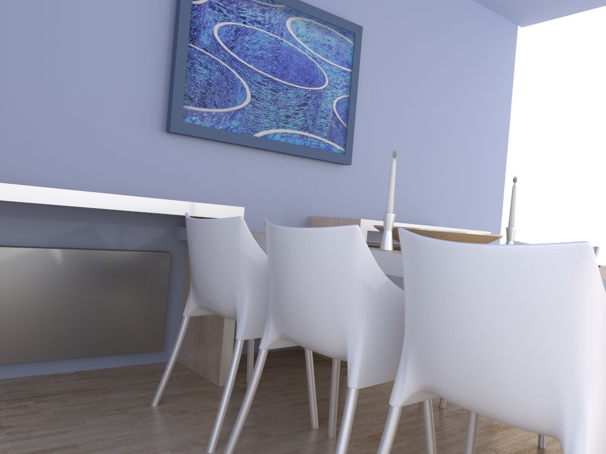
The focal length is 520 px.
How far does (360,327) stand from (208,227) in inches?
29.5

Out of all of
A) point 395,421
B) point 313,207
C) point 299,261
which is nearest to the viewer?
point 395,421

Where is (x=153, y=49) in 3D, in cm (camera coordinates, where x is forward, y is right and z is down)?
(263, -75, -89)

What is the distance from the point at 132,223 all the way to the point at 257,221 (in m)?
0.74

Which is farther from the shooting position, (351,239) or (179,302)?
(179,302)

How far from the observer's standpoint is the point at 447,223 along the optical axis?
164 inches

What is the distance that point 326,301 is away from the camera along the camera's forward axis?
4.68ft

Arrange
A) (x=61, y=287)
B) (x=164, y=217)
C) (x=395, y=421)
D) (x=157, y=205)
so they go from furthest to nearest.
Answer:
(x=164, y=217)
(x=61, y=287)
(x=157, y=205)
(x=395, y=421)

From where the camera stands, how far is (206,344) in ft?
8.38

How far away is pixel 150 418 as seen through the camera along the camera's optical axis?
6.54 ft

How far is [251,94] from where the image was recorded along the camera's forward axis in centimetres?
292

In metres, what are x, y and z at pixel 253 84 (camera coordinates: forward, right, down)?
(2.92, -0.28, -0.79)

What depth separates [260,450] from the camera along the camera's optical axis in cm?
179

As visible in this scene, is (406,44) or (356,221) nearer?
(356,221)

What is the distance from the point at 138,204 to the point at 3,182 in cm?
63

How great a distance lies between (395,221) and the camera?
380 centimetres

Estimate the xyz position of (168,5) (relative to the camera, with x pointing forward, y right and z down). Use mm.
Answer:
(2666, -684, -1129)

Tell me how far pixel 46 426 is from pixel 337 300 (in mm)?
1195

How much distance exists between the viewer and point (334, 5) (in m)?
3.34

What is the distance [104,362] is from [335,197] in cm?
170

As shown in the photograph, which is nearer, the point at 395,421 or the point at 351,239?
the point at 395,421

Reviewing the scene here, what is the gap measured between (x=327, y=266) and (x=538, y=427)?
0.62m

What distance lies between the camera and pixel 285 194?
3181 mm
